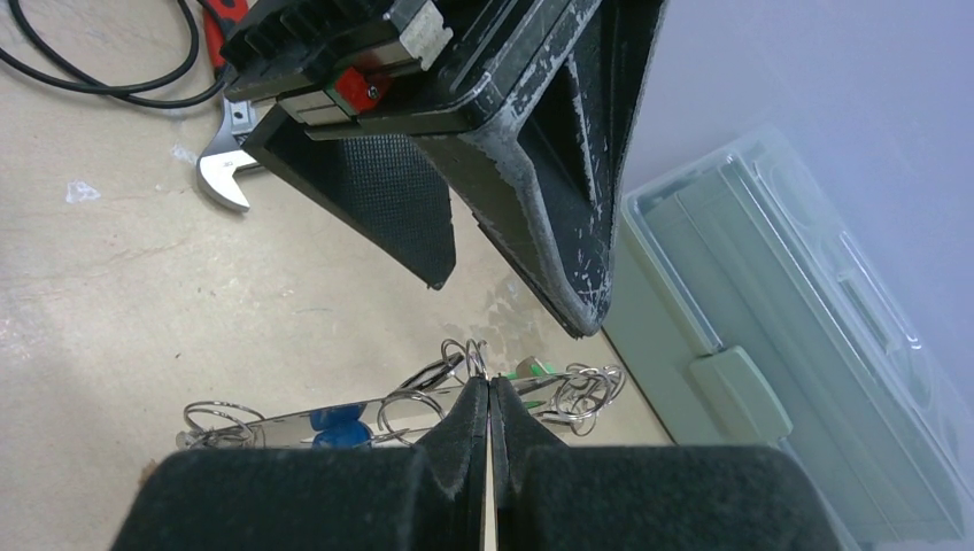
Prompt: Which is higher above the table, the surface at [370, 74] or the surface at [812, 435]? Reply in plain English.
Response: It's the surface at [370, 74].

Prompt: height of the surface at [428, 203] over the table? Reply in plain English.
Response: It's 22.4 centimeters up.

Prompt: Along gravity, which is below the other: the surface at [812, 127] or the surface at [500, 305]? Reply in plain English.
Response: It's the surface at [500, 305].

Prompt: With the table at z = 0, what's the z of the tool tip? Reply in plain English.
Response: The tips are 23.2 centimeters up.

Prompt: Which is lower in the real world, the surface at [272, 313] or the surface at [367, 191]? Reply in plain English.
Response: It's the surface at [272, 313].

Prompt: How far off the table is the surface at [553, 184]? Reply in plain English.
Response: Its height is 28.8 centimeters.

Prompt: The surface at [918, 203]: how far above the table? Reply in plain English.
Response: It's 27.3 centimeters up.

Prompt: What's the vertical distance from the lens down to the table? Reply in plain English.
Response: It's 35.0 centimeters up.

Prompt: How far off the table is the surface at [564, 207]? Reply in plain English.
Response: It's 28.5 centimeters up.

